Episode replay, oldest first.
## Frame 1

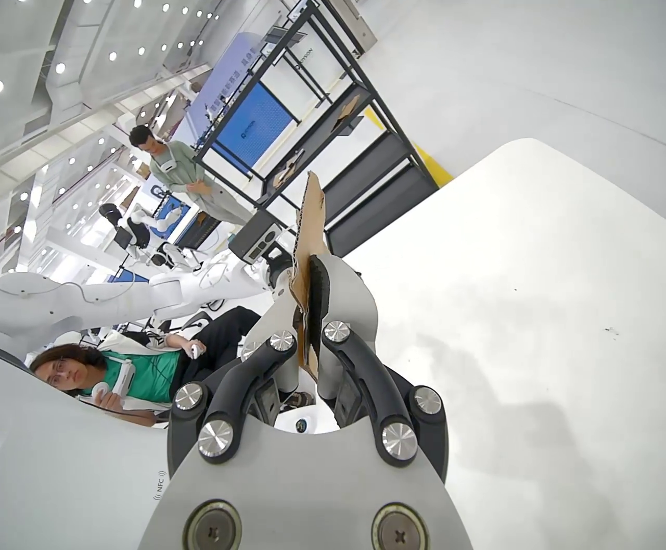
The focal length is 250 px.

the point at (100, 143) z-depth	14.1 ft
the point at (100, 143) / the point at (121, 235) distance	10.4 ft
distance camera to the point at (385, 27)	10.4 ft
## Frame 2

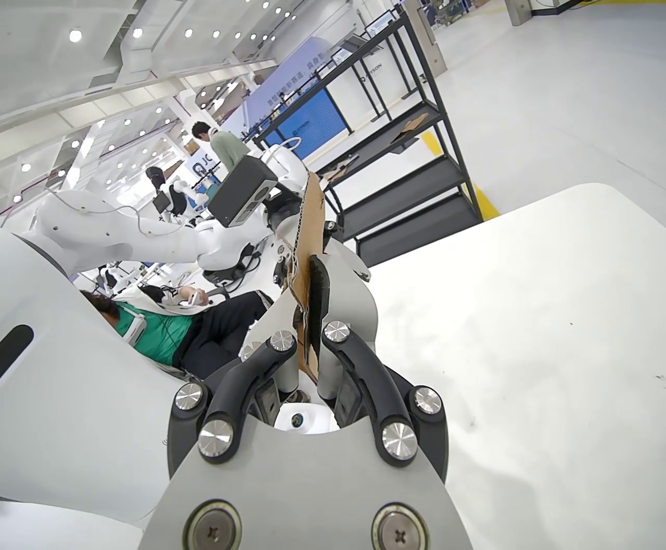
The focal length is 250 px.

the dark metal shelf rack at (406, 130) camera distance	3.7 ft
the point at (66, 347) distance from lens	0.9 ft
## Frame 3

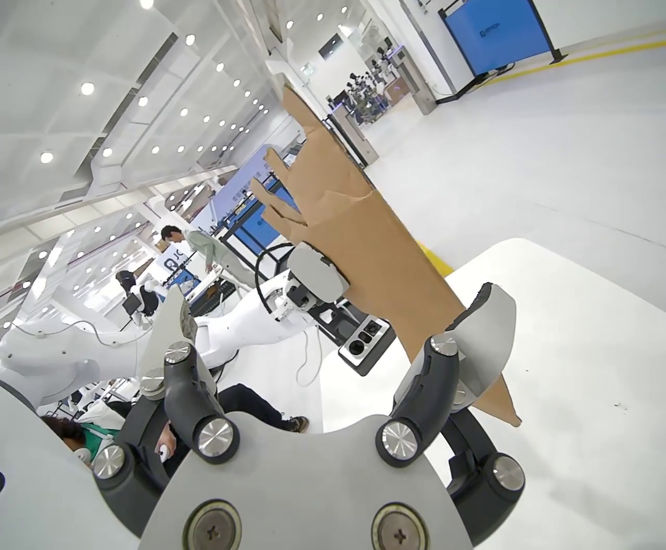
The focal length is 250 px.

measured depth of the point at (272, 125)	18.5 ft
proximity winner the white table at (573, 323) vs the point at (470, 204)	the white table at (573, 323)
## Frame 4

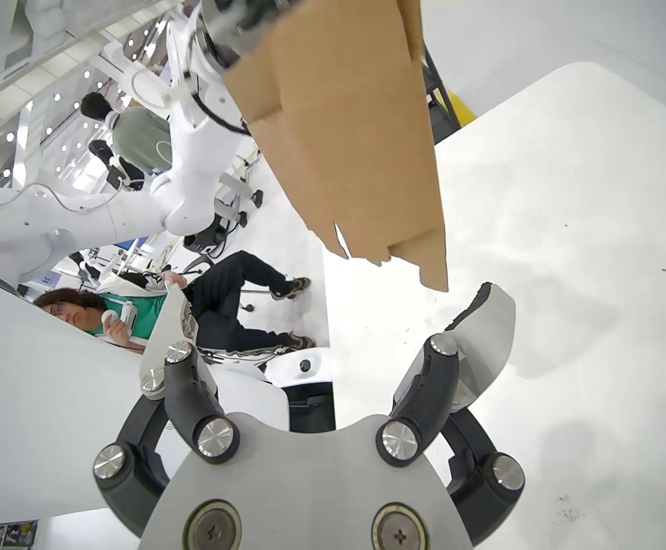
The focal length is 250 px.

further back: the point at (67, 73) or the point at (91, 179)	the point at (91, 179)
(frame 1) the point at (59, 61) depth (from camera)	10.0 ft
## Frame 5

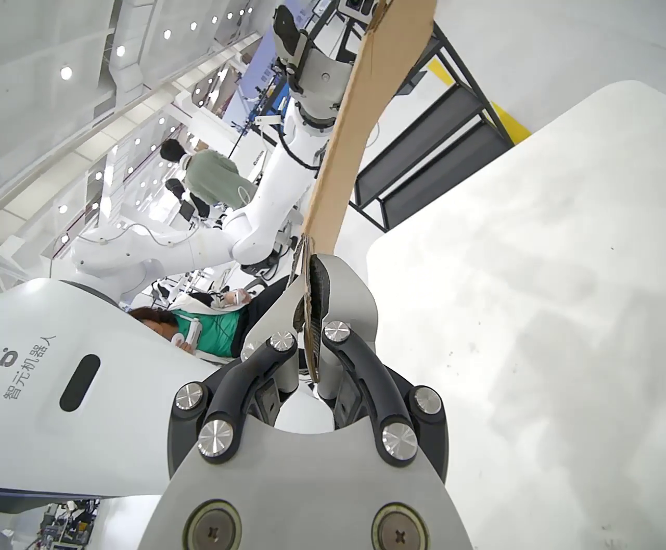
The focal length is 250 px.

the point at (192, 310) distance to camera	4.1 ft
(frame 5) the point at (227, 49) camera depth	15.9 ft
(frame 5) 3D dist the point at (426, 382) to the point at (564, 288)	0.8 ft
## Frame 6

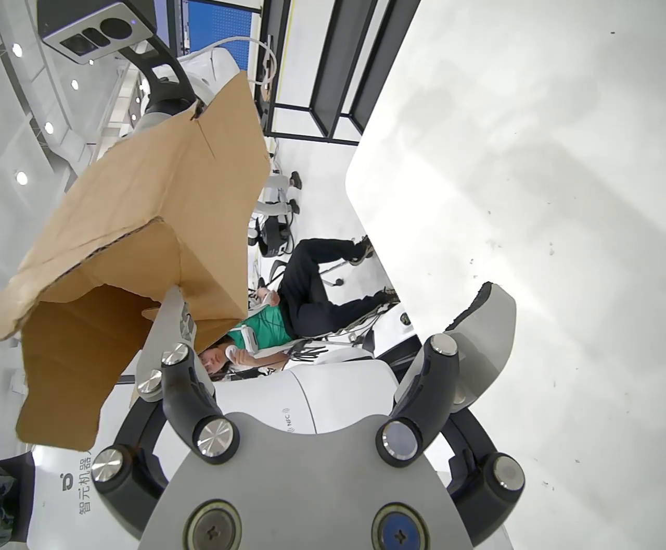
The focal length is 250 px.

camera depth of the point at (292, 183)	9.1 ft
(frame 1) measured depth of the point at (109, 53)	12.0 ft
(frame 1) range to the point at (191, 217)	9.7 ft
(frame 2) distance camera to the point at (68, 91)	10.8 ft
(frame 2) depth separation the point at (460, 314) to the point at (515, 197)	2.9 ft
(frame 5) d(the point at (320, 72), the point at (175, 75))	19.7 ft
